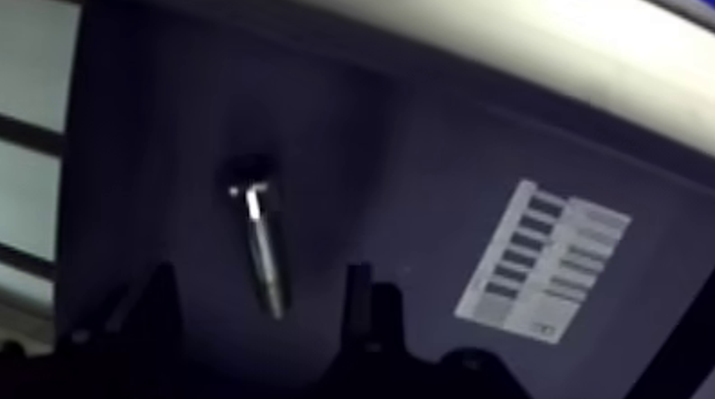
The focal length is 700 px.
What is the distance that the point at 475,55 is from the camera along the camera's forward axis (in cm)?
17.6

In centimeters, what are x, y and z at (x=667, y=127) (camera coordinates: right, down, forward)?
(8.6, -2.1, 18.0)

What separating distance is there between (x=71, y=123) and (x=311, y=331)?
10.0cm

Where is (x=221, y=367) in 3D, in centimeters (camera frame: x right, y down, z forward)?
(-4.6, 5.7, 22.7)

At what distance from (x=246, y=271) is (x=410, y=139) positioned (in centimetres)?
6.5

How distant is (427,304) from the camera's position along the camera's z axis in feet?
0.679

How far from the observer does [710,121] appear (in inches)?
6.98

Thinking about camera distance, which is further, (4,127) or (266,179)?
(4,127)

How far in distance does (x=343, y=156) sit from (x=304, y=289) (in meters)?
0.047

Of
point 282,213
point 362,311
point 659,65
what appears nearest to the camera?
point 362,311

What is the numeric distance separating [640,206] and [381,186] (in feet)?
0.242

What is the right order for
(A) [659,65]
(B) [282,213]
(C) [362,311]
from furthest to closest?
(B) [282,213], (A) [659,65], (C) [362,311]

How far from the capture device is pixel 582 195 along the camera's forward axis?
0.185m

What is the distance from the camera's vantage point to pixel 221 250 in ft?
0.670

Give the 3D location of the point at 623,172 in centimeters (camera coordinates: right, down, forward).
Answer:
(7.3, -0.8, 18.1)

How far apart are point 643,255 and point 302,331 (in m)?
0.108

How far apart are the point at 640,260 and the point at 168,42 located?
0.147 meters

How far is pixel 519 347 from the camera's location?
21.3 centimetres

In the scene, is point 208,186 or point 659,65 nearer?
point 659,65

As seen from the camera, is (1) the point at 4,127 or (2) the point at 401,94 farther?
(1) the point at 4,127

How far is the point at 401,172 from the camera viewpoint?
7.37 inches

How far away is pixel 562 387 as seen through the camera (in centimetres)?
22.0

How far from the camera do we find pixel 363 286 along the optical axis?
0.161 metres
